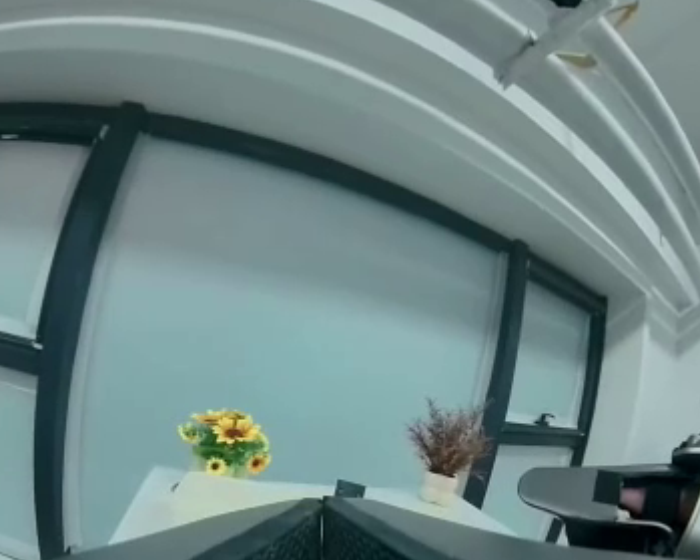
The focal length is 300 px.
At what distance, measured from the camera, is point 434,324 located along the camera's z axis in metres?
1.218

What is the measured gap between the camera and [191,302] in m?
0.904

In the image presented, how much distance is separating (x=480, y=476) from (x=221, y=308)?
123.2 cm

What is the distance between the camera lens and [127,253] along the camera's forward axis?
85.6cm

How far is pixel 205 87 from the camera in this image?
31.80 inches

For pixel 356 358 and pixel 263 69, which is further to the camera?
pixel 356 358

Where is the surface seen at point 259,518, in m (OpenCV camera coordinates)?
(-0.029, 0.078, 0.077)

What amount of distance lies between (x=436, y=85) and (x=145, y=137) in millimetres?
1004

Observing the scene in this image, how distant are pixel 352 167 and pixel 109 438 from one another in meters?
1.275

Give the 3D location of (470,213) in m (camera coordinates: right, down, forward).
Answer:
(0.507, -0.290, 1.273)

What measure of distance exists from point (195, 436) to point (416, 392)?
88.5cm

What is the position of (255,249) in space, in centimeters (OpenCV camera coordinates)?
(-31.8, -10.9, 101.3)

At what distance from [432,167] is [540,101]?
1.384 feet

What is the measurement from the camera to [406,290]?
47.07 inches

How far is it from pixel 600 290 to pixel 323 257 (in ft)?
5.467

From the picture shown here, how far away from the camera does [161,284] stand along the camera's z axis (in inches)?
34.63

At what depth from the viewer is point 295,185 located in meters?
1.109

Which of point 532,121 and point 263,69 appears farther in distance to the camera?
point 532,121

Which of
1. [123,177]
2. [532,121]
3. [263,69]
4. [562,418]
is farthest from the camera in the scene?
[562,418]

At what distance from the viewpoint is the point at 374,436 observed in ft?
3.404

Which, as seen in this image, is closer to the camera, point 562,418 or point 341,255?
point 341,255

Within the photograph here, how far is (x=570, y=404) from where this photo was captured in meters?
1.485

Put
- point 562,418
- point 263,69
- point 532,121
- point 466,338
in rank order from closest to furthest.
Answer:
point 263,69
point 532,121
point 466,338
point 562,418
